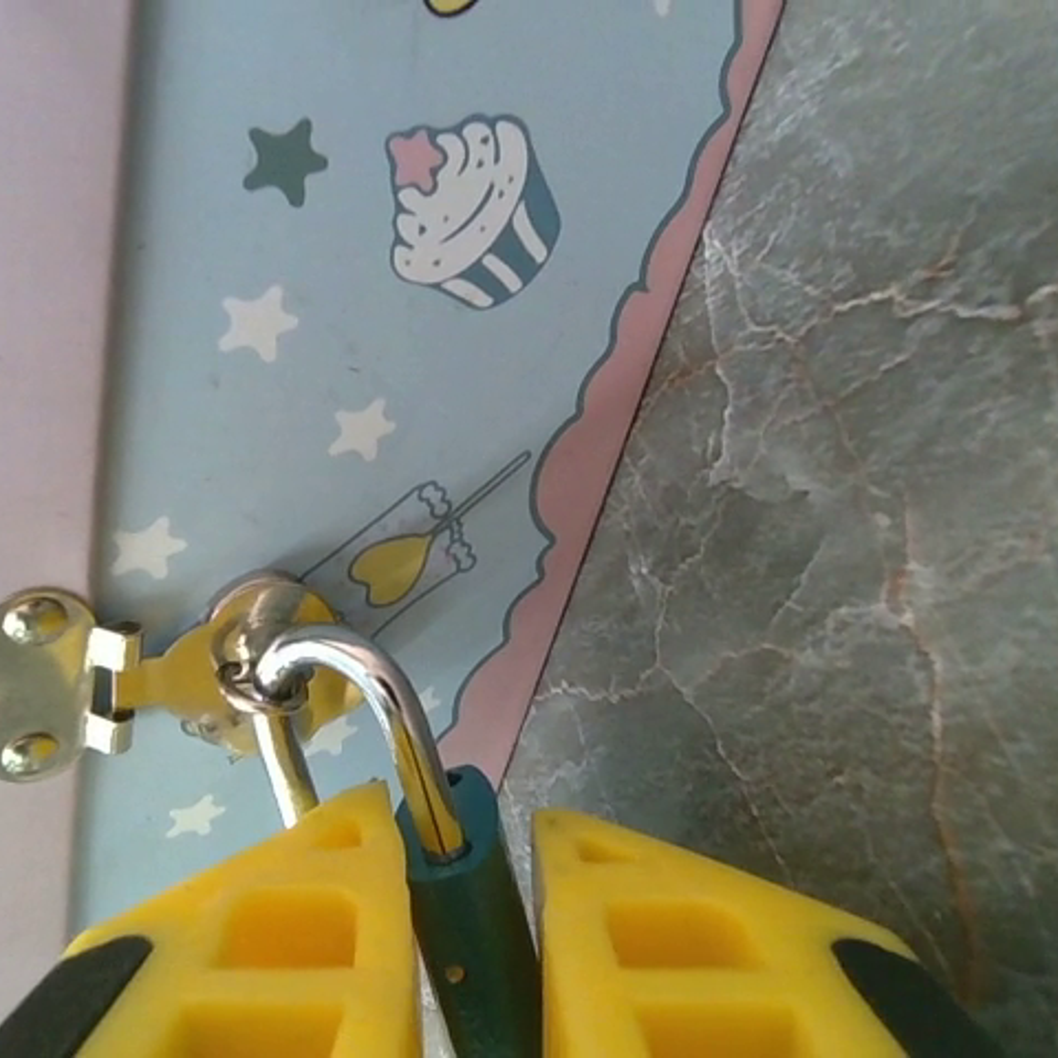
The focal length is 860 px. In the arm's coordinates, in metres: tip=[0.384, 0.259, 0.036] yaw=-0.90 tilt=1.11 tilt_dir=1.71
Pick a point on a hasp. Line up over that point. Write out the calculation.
Hasp: at (45, 691)
Spot straight below the gripper: (495, 846)
Gap right in the picture ≈ -0.021 m
Gap up in the picture ≈ 0.017 m
Picture right, in the arm's axes = (cos(yaw), sin(yaw)) = (cos(-0.90), sin(-0.90)) = (0.622, -0.783)
Picture up, in the arm's axes = (-sin(yaw), cos(yaw)) = (0.783, 0.622)
Move = gap right × picture right + gap up × picture up = -0.021 × (0.622, -0.783) + 0.017 × (0.783, 0.622) = (0.000, 0.027) m
Target = tip + move = (0.384, 0.259) + (0.000, 0.027) = (0.384, 0.286) m
Length of the move = √(0.000² + 0.027²) = 0.027 m
Lined up before the move (within 0.02 m)? 0.027 ≥ 0.02, so no
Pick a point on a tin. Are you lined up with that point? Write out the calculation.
Tin: at (221, 331)
Spot straight below the gripper: (495, 846)
Gap right in the picture ≈ -0.003 m
Gap up in the picture ≈ 0.053 m
Picture right, in the arm's axes = (cos(yaw), sin(yaw)) = (cos(-0.90), sin(-0.90)) = (0.622, -0.783)
Picture up, in the arm's axes = (-sin(yaw), cos(yaw)) = (0.783, 0.622)
Move = gap right × picture right + gap up × picture up = -0.003 × (0.622, -0.783) + 0.053 × (0.783, 0.622) = (0.040, 0.035) m
Target = tip + move = (0.384, 0.259) + (0.040, 0.035) = (0.424, 0.294) m
Length of the move = √(0.040² + 0.035²) = 0.053 m
Lined up (within 0.02 m)? 0.053 ≥ 0.02, so no
